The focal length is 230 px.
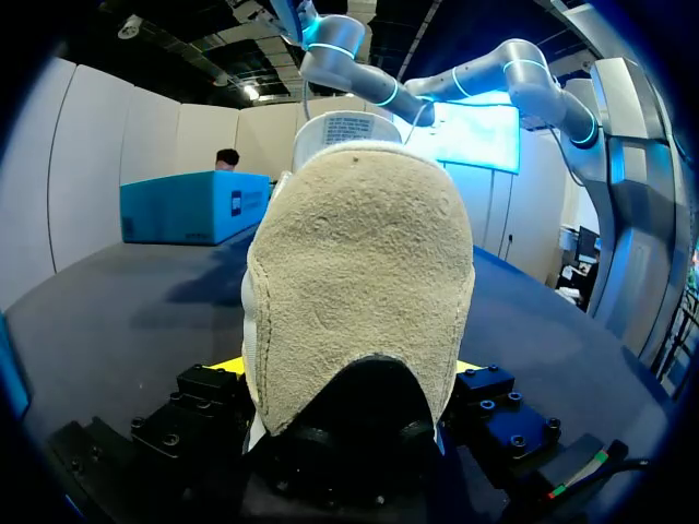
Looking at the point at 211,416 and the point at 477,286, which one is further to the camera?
the point at 477,286

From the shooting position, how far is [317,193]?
63 millimetres

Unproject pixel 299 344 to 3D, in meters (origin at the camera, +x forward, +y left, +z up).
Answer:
(0.064, 0.014, -0.022)

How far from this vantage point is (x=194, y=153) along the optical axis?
1876mm

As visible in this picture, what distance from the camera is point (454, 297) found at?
69 mm

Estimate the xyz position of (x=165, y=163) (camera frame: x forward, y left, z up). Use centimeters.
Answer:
(158.8, 180.6, 104.1)

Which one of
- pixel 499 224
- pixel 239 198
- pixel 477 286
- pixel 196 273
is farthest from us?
pixel 499 224

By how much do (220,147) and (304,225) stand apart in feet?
9.475

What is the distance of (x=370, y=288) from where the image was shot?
65 mm

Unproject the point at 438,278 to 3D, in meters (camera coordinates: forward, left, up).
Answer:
(0.068, -0.028, -0.003)

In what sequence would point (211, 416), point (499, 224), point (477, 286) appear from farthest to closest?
point (499, 224), point (477, 286), point (211, 416)

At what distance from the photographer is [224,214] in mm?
405

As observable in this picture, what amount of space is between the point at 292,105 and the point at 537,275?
11.439ft

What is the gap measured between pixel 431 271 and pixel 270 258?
49 mm

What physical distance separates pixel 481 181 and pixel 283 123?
2203 mm

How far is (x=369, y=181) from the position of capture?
0.062m

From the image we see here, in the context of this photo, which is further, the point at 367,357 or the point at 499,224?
the point at 499,224

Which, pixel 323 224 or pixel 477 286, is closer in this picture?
pixel 323 224

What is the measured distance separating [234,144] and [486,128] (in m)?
2.647

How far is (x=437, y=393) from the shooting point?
2.62 inches

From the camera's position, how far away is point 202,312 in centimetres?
18.3

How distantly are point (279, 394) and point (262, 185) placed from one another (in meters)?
0.661

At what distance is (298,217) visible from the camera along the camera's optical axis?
6.4 cm
